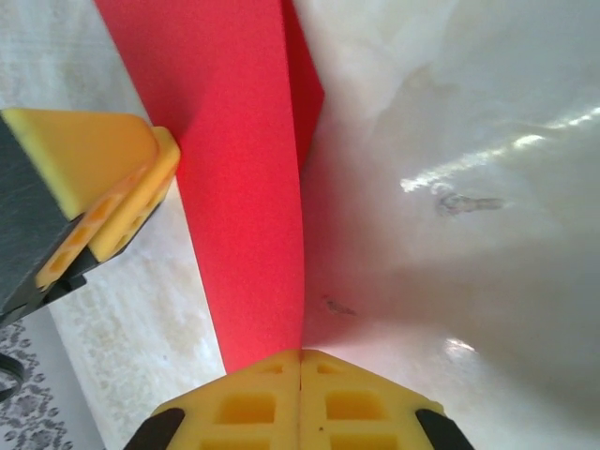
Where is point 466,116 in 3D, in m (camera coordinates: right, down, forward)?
(0.034, -0.023, 0.075)

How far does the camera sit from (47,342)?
55.5cm

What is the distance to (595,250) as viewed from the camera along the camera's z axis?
0.066 metres

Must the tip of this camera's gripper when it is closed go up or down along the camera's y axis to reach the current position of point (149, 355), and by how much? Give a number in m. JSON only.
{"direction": "down", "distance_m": 0.058}

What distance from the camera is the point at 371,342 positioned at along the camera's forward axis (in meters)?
0.111

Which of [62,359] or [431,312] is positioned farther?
[62,359]

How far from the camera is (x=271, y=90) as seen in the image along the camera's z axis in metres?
0.107

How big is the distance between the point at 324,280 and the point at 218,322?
7.3 centimetres

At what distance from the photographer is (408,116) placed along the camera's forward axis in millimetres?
83

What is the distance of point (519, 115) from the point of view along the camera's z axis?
0.068m

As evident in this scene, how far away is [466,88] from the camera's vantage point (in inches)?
2.89

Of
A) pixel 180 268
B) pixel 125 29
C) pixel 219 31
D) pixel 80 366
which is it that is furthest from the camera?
pixel 80 366

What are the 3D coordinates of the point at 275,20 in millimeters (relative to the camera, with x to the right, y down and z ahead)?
(-7, -56, 99)

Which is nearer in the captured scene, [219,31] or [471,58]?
[471,58]

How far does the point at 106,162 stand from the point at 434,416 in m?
0.102

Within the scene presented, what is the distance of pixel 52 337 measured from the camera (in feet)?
1.829

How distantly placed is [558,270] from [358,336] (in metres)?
0.059

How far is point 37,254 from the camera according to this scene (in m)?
0.098

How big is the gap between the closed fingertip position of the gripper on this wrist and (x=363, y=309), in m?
0.027

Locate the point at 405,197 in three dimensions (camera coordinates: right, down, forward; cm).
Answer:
(2.6, -0.8, 9.0)

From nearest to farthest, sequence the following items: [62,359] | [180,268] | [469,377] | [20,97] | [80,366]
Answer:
[469,377]
[180,268]
[20,97]
[80,366]
[62,359]

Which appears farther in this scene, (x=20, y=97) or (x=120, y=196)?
(x=20, y=97)

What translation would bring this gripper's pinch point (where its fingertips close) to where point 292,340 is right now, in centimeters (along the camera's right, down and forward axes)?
(-0.3, 0.6, 4.2)

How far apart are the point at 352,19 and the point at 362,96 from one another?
0.018 m

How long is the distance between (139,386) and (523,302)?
327 mm

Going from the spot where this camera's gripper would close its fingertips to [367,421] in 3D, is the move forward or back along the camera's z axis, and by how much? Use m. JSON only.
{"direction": "back", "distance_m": 0.033}

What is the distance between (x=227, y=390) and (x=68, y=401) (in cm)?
64.8
